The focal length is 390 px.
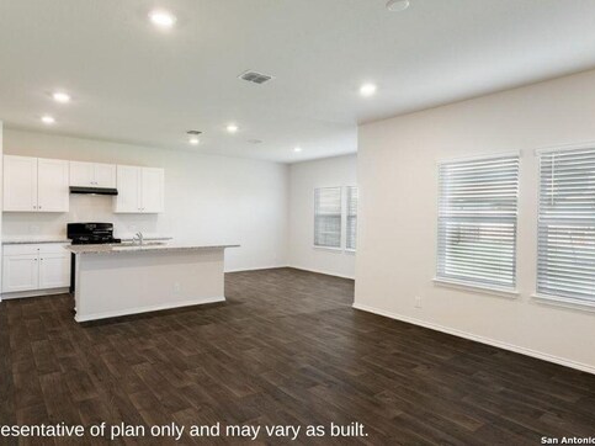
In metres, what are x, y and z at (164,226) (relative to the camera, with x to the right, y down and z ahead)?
(-2.76, 0.06, 8.01)

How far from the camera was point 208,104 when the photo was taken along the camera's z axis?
473 centimetres

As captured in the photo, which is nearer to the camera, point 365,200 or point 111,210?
point 365,200

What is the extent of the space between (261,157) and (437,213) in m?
5.14

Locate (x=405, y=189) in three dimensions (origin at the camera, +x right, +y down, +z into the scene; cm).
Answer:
(140, -44, 501)

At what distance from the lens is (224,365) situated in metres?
3.51

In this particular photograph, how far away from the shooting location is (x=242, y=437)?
2381 mm

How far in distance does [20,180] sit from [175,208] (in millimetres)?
2798

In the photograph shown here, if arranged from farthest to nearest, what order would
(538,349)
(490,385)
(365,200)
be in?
(365,200), (538,349), (490,385)

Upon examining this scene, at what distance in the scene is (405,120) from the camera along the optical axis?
503 cm

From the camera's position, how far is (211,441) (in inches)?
91.8

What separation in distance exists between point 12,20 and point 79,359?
285 cm

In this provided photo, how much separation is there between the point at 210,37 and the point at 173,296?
12.5ft

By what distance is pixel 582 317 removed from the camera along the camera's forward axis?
3540 mm

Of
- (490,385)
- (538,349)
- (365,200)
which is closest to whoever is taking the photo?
(490,385)

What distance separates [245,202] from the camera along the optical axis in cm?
931

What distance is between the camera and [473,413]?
2727 mm

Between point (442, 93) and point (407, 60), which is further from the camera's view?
point (442, 93)

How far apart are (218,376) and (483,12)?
11.1 feet

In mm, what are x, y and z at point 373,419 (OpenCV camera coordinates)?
(516, 1329, 2616)

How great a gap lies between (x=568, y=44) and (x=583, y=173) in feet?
3.87

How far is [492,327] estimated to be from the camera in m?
4.19
